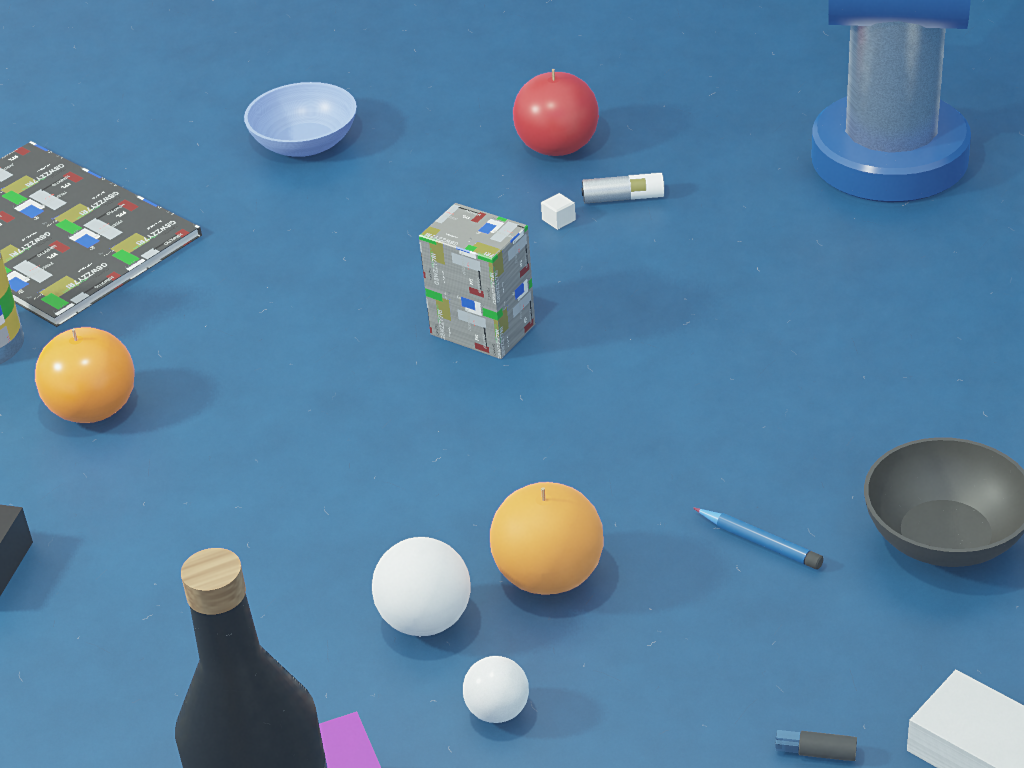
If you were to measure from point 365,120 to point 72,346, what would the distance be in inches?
18.25

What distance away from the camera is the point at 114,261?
1.717 meters

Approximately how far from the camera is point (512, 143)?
6.030ft

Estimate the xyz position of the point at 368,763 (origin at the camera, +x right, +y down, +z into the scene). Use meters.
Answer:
(-0.087, 0.230, 1.214)

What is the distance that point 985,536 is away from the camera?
1396mm

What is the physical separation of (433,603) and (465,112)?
27.18 inches

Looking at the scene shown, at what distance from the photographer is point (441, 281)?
157.7 cm

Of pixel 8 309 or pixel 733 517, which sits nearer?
pixel 733 517

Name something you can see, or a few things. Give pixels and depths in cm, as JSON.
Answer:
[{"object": "ball", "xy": [421, 586], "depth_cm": 132.1}, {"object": "pen", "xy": [764, 538], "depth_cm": 140.2}]

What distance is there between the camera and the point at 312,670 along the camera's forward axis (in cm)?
134.7

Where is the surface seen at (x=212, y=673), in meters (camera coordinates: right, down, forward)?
(-0.153, 0.148, 1.024)

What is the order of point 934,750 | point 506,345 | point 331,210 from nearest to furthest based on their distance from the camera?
point 934,750
point 506,345
point 331,210

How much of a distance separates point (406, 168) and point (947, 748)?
0.809 m

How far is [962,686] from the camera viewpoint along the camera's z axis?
1.258 metres

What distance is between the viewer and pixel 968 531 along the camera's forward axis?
140.2cm

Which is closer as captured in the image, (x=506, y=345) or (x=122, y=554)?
(x=122, y=554)

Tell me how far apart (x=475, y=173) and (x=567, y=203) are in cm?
12.1

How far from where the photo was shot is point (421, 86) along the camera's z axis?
1927 mm
